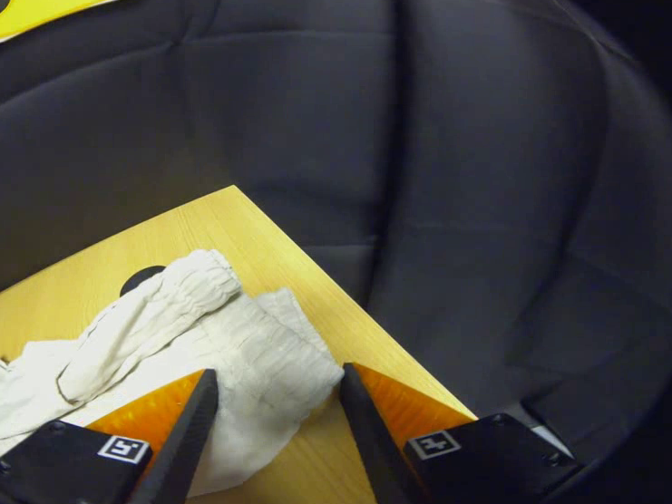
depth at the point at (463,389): 55.1 cm.
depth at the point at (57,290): 21.4 cm.
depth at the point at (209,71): 22.9 cm.
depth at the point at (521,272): 41.6 cm.
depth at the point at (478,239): 39.8 cm.
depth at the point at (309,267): 25.3 cm.
